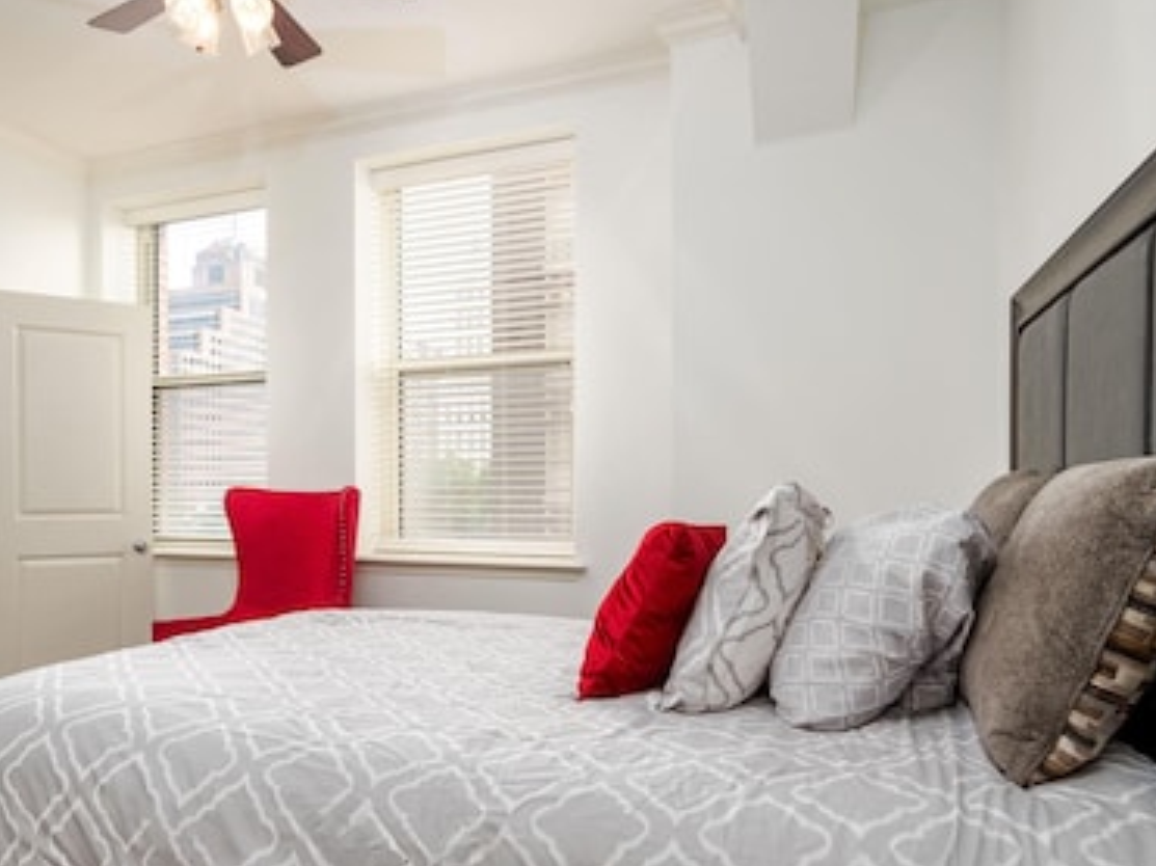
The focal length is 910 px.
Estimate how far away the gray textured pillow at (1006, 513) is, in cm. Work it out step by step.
Edges: (1048, 471), (994, 547)
True size ≈ 17.3 cm
Size in pixels = √((1048 − 994)² + (547 − 471)²) = 93 px
Depth = focal length × true size / size in pixels = 910 × 17.3 / 93 = 169.3 cm
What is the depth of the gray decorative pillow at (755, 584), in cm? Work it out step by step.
Edges: (796, 482), (693, 714)
True size ≈ 42.0 cm
Size in pixels = √((796 − 693)² + (714 − 482)²) = 254 px
Depth = focal length × true size / size in pixels = 910 × 42.0 / 254 = 150.5 cm
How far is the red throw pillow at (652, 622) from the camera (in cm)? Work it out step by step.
Edges: (684, 521), (608, 699)
True size ≈ 34.3 cm
Size in pixels = √((684 − 608)² + (699 − 521)²) = 194 px
Depth = focal length × true size / size in pixels = 910 × 34.3 / 194 = 160.9 cm
